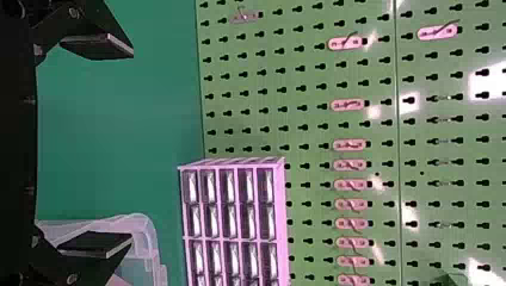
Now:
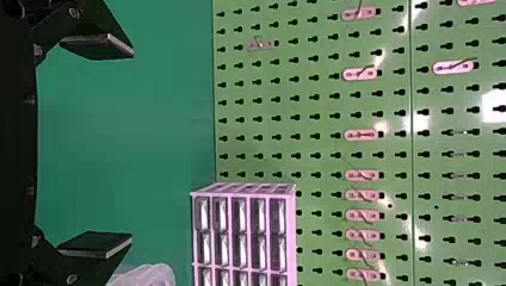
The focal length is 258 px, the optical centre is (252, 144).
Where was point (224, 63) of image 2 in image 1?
[208, 38]
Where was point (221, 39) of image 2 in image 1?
[204, 13]
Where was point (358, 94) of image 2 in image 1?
[344, 64]
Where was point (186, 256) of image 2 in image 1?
[177, 230]
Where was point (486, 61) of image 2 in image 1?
[469, 25]
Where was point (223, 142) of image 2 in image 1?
[210, 118]
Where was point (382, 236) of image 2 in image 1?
[370, 204]
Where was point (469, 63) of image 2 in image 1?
[453, 28]
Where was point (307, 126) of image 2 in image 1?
[293, 98]
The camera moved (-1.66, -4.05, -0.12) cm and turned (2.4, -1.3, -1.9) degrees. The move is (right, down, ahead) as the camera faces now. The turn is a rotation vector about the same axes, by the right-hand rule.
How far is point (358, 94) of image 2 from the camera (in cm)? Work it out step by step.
Same point in image 1: (344, 64)
Lens distortion: small
Corrected for the turn = (344, 64) rotated by (-2.4, 1.3, 1.9) degrees = (352, 78)
Parallax in y = 78 − 94 = -16 px
Pixels from centre = 78 − 144 = -66 px
Depth = (focal length × move down − pixels from centre × move ahead) ÷ parallax = (258 × (-4.05) − (-66) × (-0.12)) ÷ (-16) = (-1044.9 − 7.92) ÷ (-16) = -1052.82 ÷ (-16) = 65.8 cm
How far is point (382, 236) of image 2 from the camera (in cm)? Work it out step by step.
Same point in image 1: (370, 204)
Lens distortion: small
Corrected for the turn = (370, 204) rotated by (-2.4, 1.3, 1.9) degrees = (376, 220)
Parallax in y = 220 − 236 = -16 px
Pixels from centre = 220 − 144 = 76 px
Depth = (focal length × move down − pixels from centre × move ahead) ÷ parallax = (258 × (-4.05) − 76 × (-0.12)) ÷ (-16) = (-1044.9 − (-9.12)) ÷ (-16) = -1035.78 ÷ (-16) = 64.7 cm
